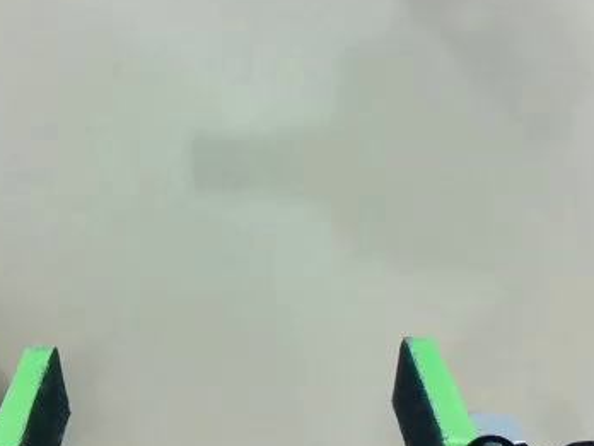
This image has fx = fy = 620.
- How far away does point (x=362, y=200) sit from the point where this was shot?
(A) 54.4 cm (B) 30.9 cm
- (B)
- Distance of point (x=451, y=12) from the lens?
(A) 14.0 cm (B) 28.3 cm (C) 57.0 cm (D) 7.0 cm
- (B)
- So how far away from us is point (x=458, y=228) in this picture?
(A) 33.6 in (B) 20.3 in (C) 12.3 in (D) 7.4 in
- (C)
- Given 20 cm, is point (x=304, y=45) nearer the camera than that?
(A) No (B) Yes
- (A)
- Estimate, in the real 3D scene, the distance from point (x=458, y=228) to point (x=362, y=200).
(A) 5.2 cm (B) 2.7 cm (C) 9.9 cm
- (A)
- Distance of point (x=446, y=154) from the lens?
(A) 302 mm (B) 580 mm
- (A)
